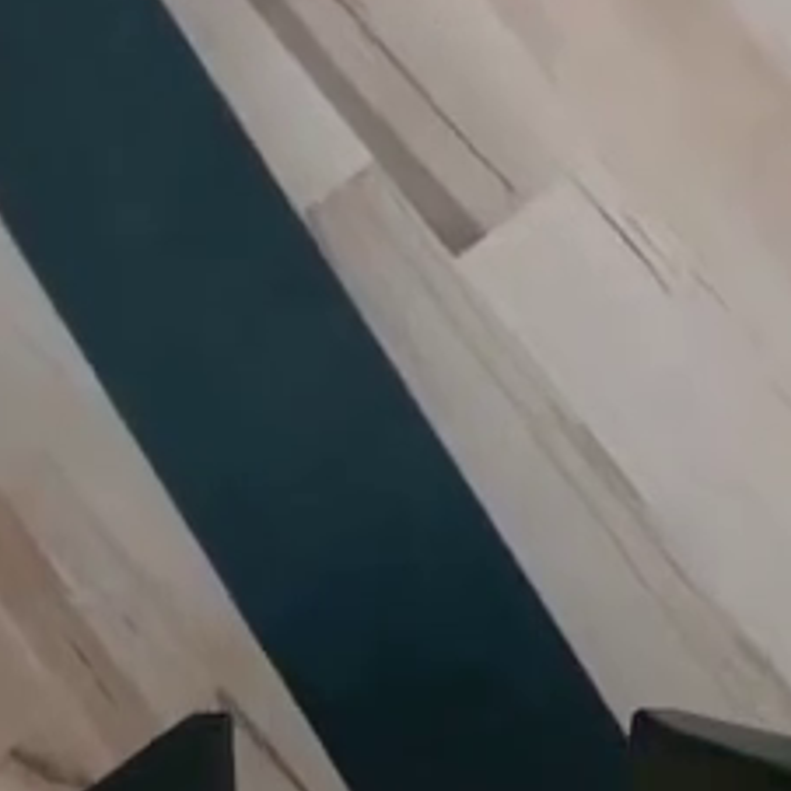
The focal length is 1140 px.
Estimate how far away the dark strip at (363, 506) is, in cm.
26.7
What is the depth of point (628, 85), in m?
0.267
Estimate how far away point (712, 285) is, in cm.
26.4
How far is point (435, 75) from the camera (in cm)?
27.0
